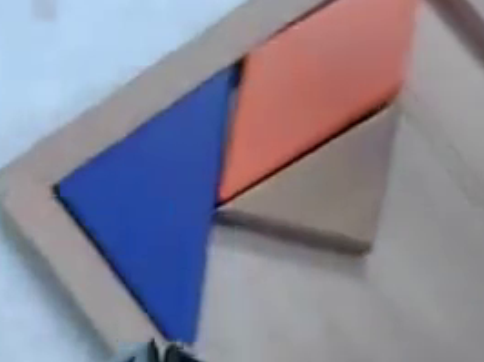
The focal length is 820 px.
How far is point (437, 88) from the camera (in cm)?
18.4
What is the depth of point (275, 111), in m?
0.178
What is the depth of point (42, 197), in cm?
17.8
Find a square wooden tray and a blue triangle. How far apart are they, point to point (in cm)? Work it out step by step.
Square wooden tray: pixel (477, 279), depth ≈ 17.8 cm
Blue triangle: pixel (153, 199), depth ≈ 17.5 cm
Difference in the image plane ≈ 7.2 cm
Depth difference = 17.8 - 17.5 = 0.3 cm
Distance = √(difference in the image plane² + depth difference²) = √(7.2² + 0.3²) = 7.2 cm
